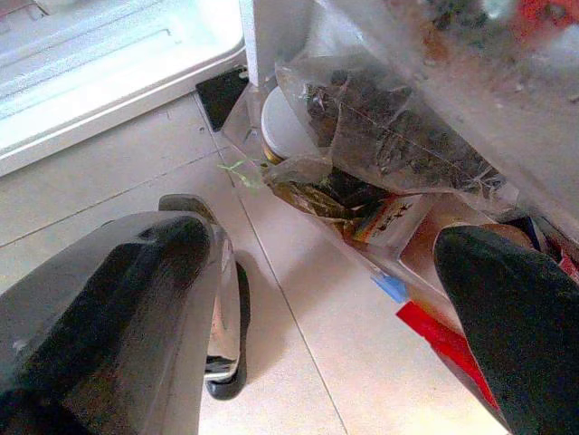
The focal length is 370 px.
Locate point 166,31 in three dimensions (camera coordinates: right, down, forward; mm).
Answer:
(-155, -227, 456)

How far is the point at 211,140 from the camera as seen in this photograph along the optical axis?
0.57m

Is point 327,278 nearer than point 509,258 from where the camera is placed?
No

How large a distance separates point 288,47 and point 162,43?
25.3cm

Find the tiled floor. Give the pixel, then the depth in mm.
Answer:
[298,363], 572 mm

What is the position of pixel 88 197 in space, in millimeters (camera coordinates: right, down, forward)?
(-308, -25, 557)

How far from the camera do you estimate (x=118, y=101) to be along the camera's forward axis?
0.53 meters

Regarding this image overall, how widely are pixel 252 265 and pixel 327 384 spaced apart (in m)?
0.22

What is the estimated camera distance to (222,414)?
56.1 cm

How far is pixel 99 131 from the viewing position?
1.777 feet

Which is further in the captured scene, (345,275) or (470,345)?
(345,275)

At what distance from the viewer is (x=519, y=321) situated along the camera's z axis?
0.230ft

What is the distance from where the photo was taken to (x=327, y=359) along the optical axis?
57.3cm

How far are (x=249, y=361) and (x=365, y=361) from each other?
0.18 m

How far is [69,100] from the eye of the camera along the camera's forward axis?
1.667ft

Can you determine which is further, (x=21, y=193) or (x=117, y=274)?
(x=21, y=193)

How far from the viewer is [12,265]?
1.823ft

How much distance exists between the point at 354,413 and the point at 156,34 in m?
0.60
